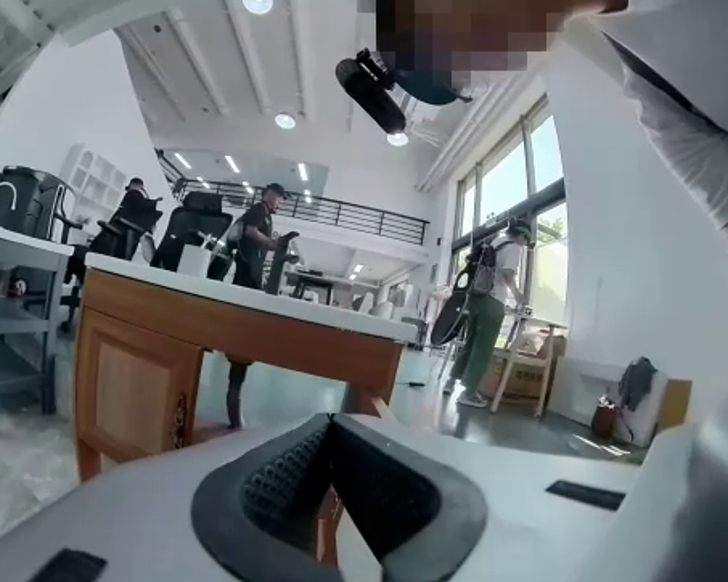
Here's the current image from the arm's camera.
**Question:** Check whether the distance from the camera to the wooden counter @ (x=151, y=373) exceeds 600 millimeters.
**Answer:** no

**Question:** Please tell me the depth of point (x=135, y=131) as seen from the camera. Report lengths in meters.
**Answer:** 2.499 meters.

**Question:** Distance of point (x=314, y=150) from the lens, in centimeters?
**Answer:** It's about 660.6 centimeters away.

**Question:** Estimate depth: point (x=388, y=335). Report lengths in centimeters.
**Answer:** I'd say 35.9 centimeters.

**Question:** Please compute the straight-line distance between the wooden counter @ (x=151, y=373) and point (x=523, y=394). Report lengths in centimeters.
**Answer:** Estimated: 285.4 centimeters.

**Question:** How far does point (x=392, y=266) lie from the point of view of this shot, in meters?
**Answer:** Roughly 7.563 meters.

